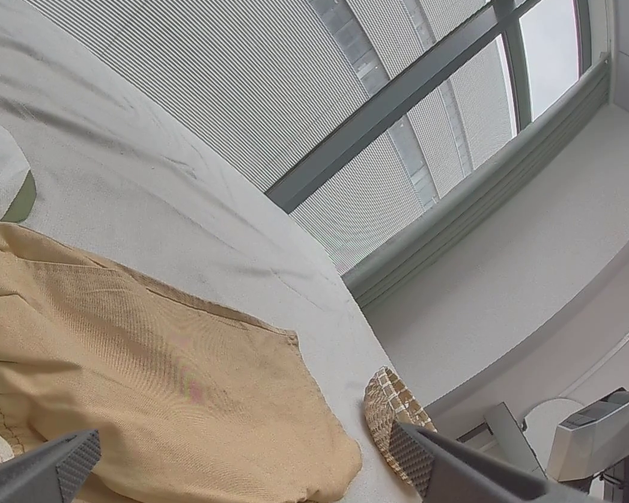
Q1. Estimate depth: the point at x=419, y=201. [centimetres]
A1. I'd estimate 187.0 cm.

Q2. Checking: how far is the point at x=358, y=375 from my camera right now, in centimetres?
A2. Close to 69.8 cm.

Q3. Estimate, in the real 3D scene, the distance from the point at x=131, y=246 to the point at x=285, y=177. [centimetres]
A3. Around 124.8 cm.

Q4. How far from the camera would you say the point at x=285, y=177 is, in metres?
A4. I'd estimate 1.498 m.

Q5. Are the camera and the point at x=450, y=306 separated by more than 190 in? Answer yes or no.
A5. No.

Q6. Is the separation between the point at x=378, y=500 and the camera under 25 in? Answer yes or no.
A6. Yes.

